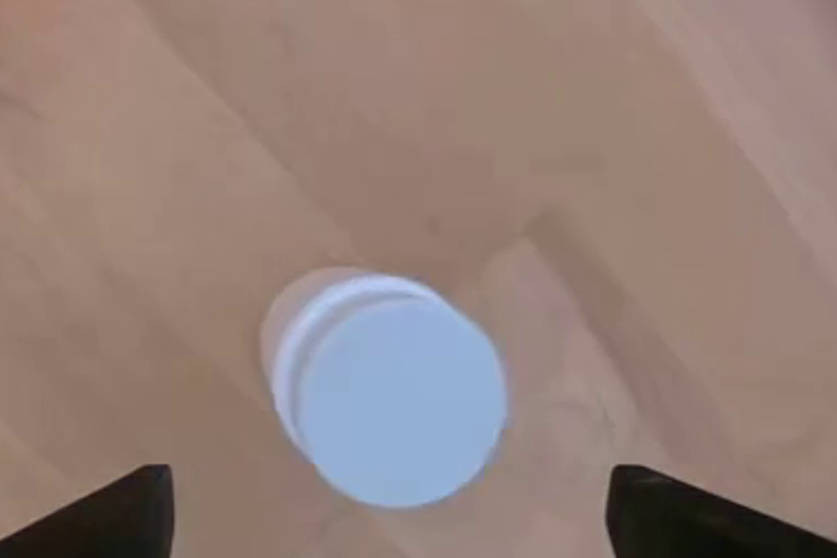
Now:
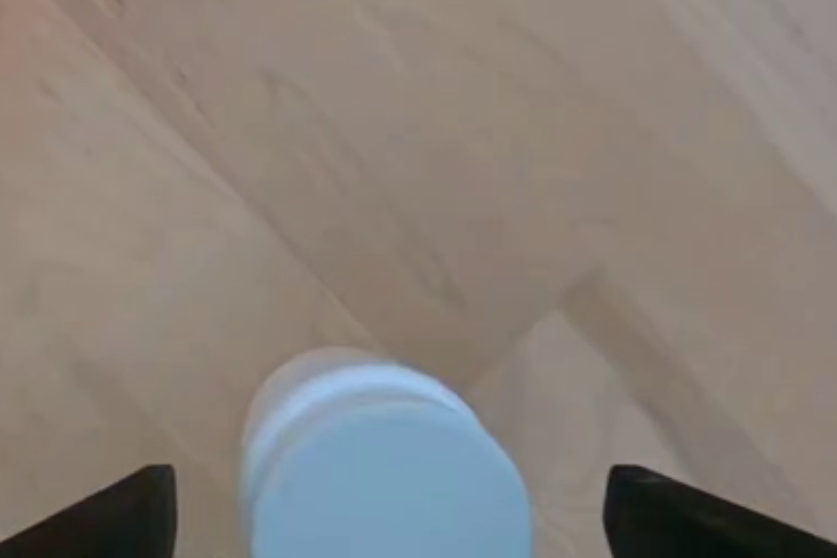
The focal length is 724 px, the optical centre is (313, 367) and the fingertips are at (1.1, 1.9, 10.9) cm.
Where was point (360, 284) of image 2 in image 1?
[356, 211]
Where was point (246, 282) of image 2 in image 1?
[259, 208]
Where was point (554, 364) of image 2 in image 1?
[518, 286]
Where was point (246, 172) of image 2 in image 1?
[259, 113]
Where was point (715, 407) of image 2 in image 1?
[649, 324]
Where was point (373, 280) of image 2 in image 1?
[367, 208]
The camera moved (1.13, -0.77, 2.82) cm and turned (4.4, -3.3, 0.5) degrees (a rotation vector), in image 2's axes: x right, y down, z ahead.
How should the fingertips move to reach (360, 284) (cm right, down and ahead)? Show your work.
Same point in image 1: (356, 211)
Lens distortion: small
Without the rotation = (356, 211) rotated by (-4.4, 3.3, -0.5) degrees = (396, 267)
Disparity in x = 396 − 360 = 36 px
Pixels from centre = 396 − 313 = 83 px
Depth = (focal length × move right − pixels from centre × move ahead) ÷ disparity = (724 × 1.13 − 83 × 2.82) ÷ 36 = (818.12 − 234.06) ÷ 36 = 584.06 ÷ 36 = 16.2 cm
Right of the camera = (x − centre x) × depth ÷ focal length = (360 − 313) × 16.2 ÷ 724 = 1.1 cm
Down from the camera = (y − centre y) × depth ÷ focal length = (284 − 367) × 16.2 ÷ 724 = -1.9 cm
From the fingertips = (right, down, depth) − fingertips = (1.1, -1.9, 16.2) − (1.1, 1.9, 10.9) = (0.0, -3.8, 5.3) cm
Would closing now pinch that exact spot? no
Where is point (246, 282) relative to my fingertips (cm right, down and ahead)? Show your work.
Same point in image 1: (259, 208)
Lens distortion: small
Without the rotation = (259, 208) rotated by (-4.4, 3.3, -0.5) degrees = (300, 266)
Disparity in x = 300 − 246 = 54 px
Pixels from centre = 300 − 313 = -13 px
Depth = (focal length × move right − pixels from centre × move ahead) ÷ disparity = (724 × 1.13 − (-13) × 2.82) ÷ 54 = (818.12 − (-36.66)) ÷ 54 = 854.78 ÷ 54 = 15.8 cm
Right of the camera = (x − centre x) × depth ÷ focal length = (246 − 313) × 15.8 ÷ 724 = -1.5 cm
Down from the camera = (y − centre y) × depth ÷ focal length = (282 − 367) × 15.8 ÷ 724 = -1.9 cm
From the fingertips = (right, down, depth) − fingertips = (-1.5, -1.9, 15.8) − (1.1, 1.9, 10.9) = (-2.6, -3.8, 4.9) cm
Would closing now pinch that exact spot? no
